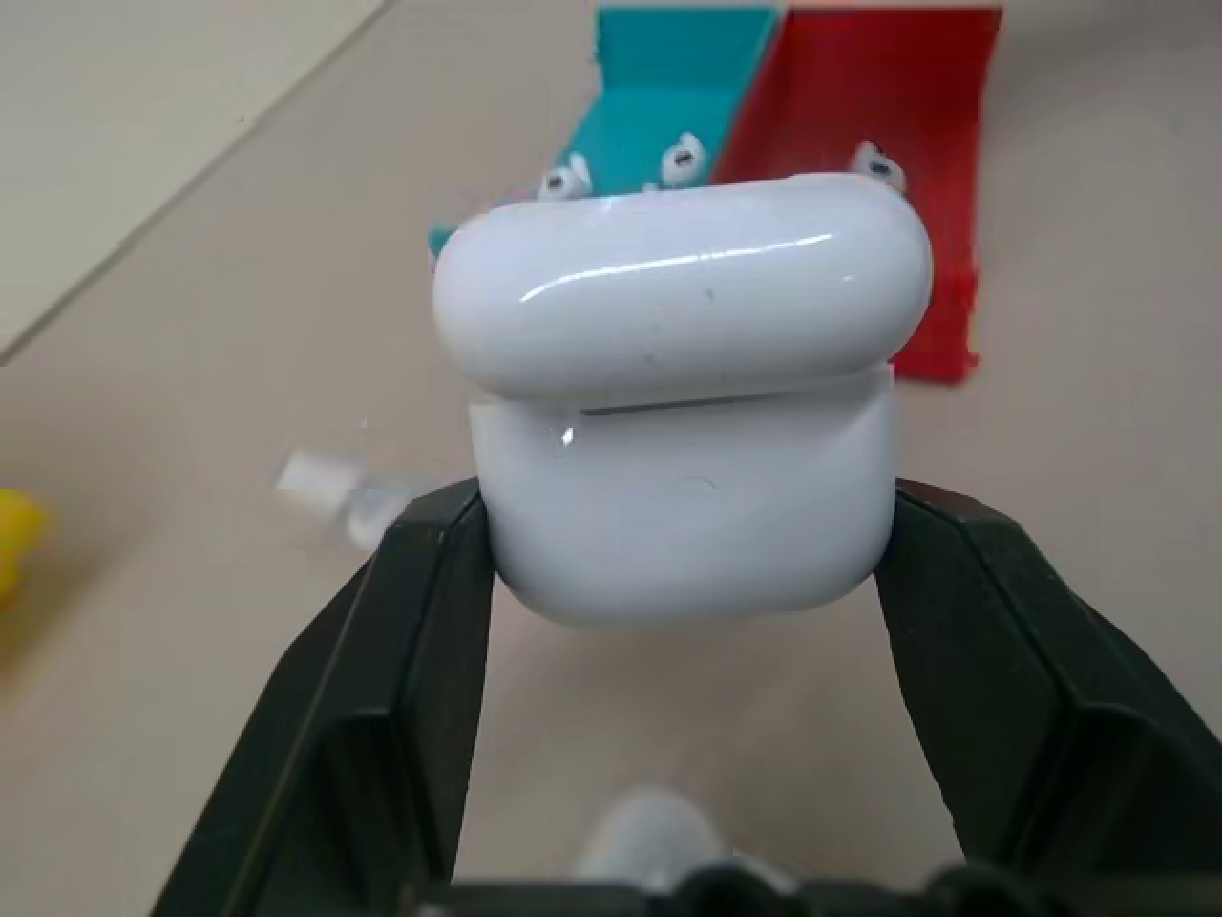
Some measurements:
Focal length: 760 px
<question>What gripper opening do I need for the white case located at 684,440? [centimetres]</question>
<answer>Around 4.7 centimetres.</answer>
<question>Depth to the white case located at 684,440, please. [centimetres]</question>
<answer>Around 8.0 centimetres.</answer>
